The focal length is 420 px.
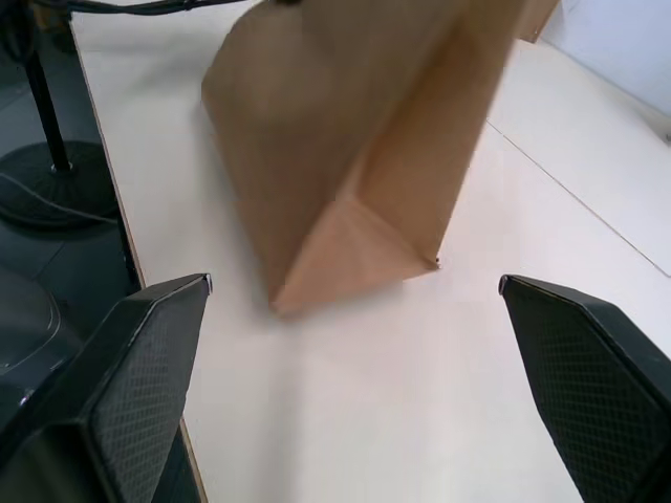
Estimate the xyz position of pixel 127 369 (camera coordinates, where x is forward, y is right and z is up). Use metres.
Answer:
(0.060, -0.030, -0.017)

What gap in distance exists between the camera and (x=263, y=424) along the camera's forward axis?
190mm

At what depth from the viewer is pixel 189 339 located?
88 mm

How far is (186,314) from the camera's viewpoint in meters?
0.086

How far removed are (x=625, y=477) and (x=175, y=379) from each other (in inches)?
2.99

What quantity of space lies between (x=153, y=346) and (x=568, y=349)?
7.2 centimetres

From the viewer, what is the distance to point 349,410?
0.200 meters

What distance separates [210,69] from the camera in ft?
1.048

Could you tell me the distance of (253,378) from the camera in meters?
0.202

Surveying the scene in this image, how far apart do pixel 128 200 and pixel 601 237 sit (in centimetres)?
37.7

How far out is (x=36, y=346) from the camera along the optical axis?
0.366m

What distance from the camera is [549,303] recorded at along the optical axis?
82 mm

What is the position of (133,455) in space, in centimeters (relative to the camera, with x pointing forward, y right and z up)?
(6.1, -2.9, -3.1)

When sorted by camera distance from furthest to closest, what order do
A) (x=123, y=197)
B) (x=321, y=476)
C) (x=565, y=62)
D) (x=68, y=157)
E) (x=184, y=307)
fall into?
(x=68, y=157) → (x=565, y=62) → (x=123, y=197) → (x=321, y=476) → (x=184, y=307)

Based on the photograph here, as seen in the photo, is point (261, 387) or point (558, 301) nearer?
point (558, 301)

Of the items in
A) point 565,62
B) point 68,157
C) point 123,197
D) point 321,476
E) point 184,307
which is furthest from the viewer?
point 68,157

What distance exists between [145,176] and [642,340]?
0.945 feet

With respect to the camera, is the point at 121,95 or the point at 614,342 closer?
the point at 614,342

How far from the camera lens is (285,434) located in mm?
189

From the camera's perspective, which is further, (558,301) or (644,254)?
(644,254)

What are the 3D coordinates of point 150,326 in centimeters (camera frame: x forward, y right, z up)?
(6.8, -2.9, -1.2)

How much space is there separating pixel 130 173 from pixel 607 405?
0.295 m
